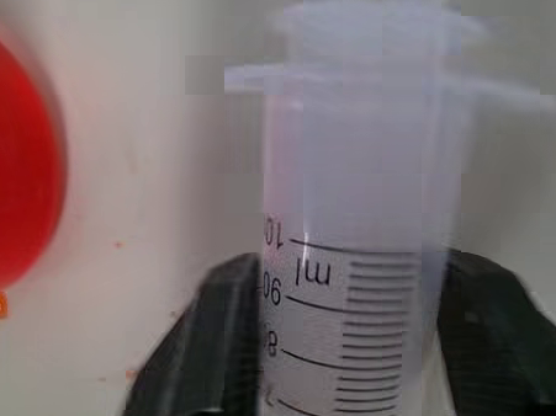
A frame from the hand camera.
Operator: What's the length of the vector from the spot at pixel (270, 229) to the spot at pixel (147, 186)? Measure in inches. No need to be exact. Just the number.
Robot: 2
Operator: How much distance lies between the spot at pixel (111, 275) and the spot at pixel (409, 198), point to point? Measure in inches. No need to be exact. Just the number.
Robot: 3
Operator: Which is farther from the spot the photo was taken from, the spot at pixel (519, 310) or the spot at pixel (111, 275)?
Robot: spot at pixel (111, 275)
